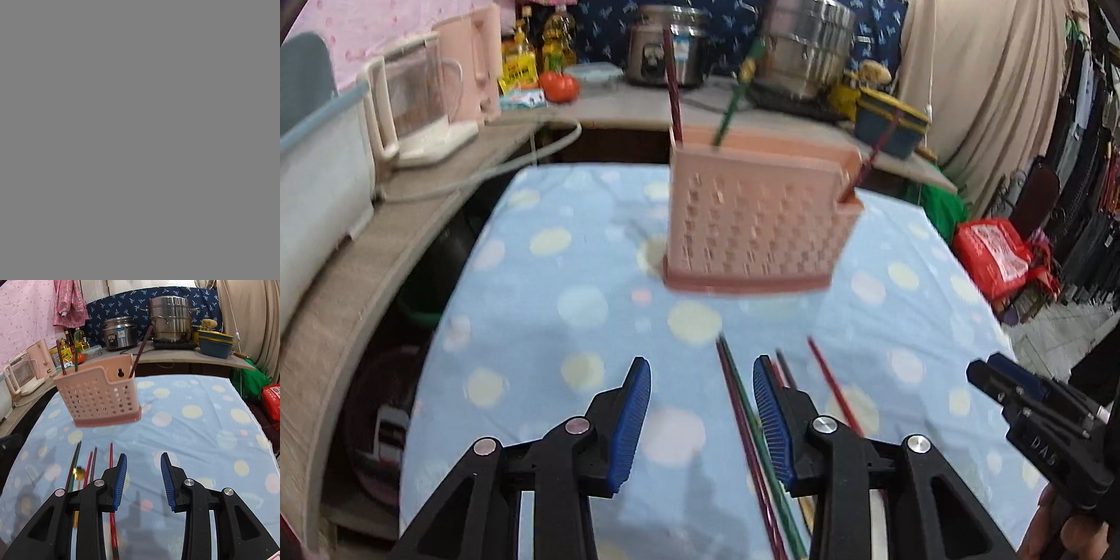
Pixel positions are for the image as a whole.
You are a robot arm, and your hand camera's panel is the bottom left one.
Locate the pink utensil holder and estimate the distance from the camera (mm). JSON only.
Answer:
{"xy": [100, 394], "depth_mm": 268}

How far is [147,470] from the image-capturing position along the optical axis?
0.710 feet

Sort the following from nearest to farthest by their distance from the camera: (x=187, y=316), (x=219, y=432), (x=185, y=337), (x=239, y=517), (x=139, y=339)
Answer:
(x=239, y=517) < (x=219, y=432) < (x=187, y=316) < (x=185, y=337) < (x=139, y=339)

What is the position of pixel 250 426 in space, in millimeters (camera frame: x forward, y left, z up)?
(242, -270, -14)

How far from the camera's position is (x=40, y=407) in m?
0.53

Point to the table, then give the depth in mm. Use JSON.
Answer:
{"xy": [207, 431], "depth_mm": 258}

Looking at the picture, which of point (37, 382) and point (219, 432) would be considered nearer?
point (219, 432)

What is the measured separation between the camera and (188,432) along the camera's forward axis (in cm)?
26.5

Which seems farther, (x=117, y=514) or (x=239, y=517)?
(x=117, y=514)

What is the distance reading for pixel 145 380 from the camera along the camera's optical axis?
478 mm

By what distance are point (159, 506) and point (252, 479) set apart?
6.77 inches

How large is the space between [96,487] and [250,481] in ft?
0.80

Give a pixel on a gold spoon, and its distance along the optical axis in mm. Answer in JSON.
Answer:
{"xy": [79, 474], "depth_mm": 218}

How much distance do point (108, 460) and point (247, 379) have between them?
90.6cm

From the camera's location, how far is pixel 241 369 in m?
0.64

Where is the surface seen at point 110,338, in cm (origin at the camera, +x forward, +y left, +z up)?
(80.3, 21.2, 57.8)

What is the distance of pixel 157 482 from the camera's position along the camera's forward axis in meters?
0.20

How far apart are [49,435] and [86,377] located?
224 mm

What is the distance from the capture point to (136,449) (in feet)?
0.83

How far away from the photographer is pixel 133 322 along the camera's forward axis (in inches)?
31.22
